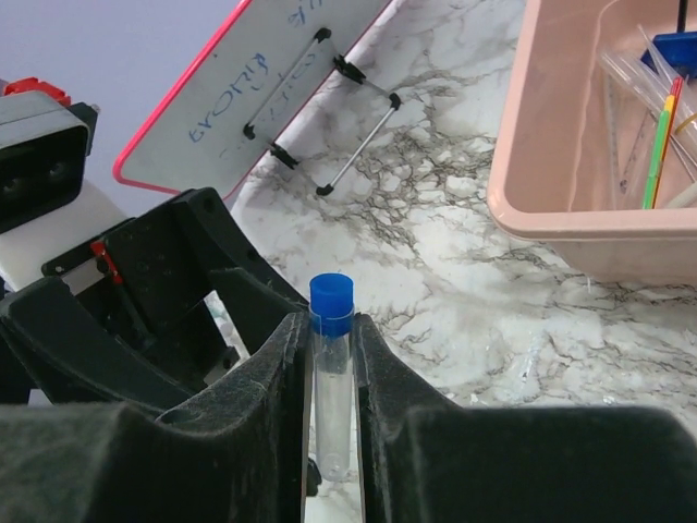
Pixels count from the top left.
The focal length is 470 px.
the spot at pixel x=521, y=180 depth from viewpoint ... 29.1 cm
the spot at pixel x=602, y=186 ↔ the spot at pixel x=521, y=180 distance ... 13.1 cm
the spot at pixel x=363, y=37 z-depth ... 70.5 cm
